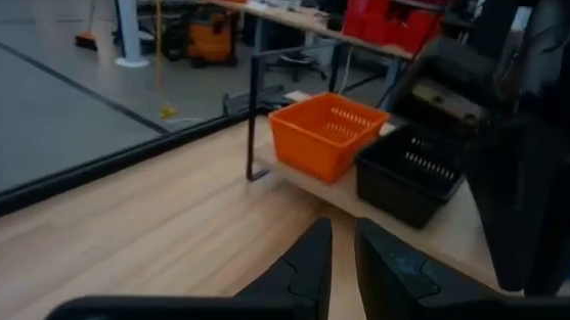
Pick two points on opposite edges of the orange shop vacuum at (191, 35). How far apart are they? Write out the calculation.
Real size ≈ 75.0 cm
Edges: (162, 35), (237, 37)
Apparent size = √((237 - 162)² + (37 - 35)²) = 75 px
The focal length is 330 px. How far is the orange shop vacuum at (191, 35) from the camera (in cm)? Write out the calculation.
Distance from the camera = focal length × real size / apparent size = 330 × 75.0 / 75 = 330.0 cm
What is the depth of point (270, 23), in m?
2.772
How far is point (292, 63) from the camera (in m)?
3.795
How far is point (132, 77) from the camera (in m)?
2.954
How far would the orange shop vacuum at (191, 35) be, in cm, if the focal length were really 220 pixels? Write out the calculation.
Distance from the camera = focal length × real size / apparent size = 220 × 75.0 / 75 = 220.0 cm
